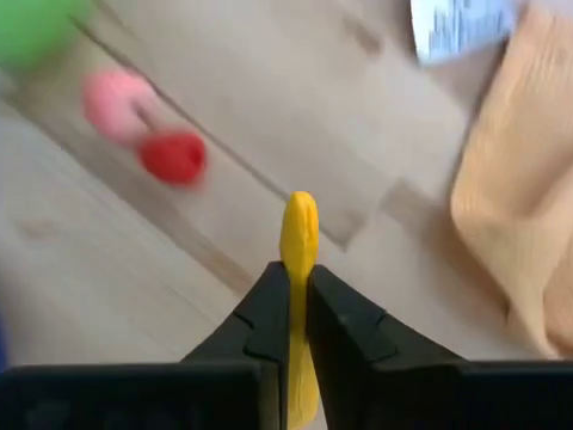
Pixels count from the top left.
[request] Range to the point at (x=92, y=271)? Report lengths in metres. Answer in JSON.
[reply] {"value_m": 0.16}
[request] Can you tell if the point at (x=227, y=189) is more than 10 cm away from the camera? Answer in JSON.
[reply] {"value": true}
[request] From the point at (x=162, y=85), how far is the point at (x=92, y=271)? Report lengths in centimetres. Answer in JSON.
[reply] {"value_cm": 9}
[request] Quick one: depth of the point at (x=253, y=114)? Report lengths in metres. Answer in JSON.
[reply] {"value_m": 0.17}
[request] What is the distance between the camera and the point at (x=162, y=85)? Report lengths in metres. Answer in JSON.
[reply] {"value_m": 0.17}
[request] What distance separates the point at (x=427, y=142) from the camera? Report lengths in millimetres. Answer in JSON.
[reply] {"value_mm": 184}
